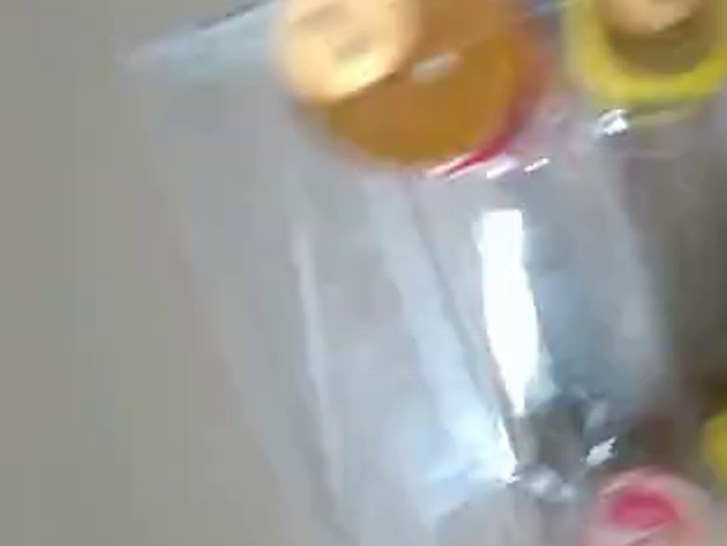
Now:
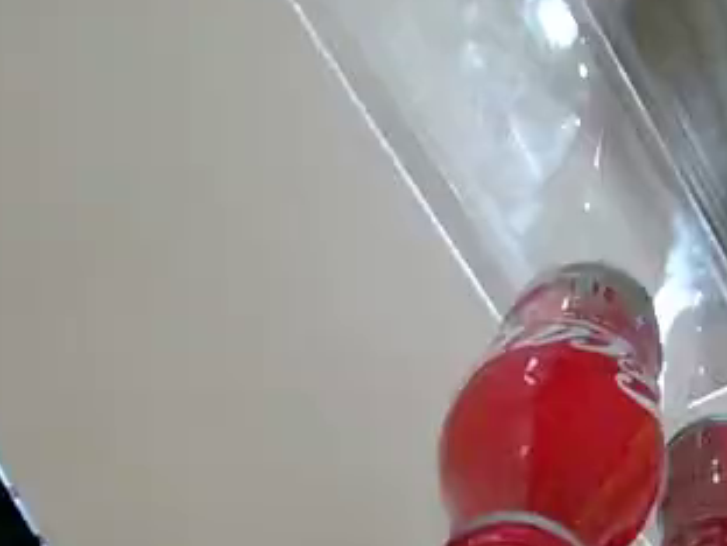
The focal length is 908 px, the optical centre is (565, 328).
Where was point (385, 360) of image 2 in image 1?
[211, 498]
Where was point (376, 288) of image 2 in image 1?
[217, 427]
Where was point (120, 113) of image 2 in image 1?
[21, 224]
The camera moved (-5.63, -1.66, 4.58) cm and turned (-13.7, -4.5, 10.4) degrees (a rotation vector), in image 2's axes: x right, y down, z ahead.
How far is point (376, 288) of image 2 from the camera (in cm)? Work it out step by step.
Same point in image 1: (217, 427)
Lens distortion: small
With the camera's turn undone = (217, 427) rotated by (13.7, 4.5, -10.4) degrees = (301, 263)
Parallax in x = 301 - 376 = -75 px
Pixels from centre = 301 - 565 = -264 px
Depth = (focal length * move right - pixels from centre * move ahead) / parallax = (908 * (-5.63) - (-264) * 4.58) / (-75) = (-5112.04 - (-1209.12)) / (-75) = -3902.92 / (-75) = 52.0 cm
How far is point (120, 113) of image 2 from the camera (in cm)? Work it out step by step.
Same point in image 1: (21, 224)
Lens distortion: small
With the camera's turn undone = (21, 224) rotated by (13.7, 4.5, -10.4) degrees = (63, 101)
Parallax in x = 63 - 120 = -57 px
Pixels from centre = 63 - 565 = -502 px
Depth = (focal length * move right - pixels from centre * move ahead) / parallax = (908 * (-5.63) - (-502) * 4.58) / (-57) = (-5112.04 - (-2299.16)) / (-57) = -2812.88 / (-57) = 49.3 cm
